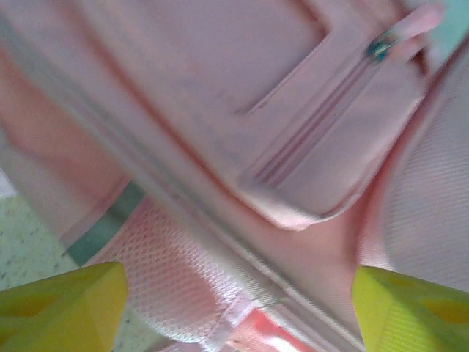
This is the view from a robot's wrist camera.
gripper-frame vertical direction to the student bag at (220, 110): up
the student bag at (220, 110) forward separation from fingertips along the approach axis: 0.04 m
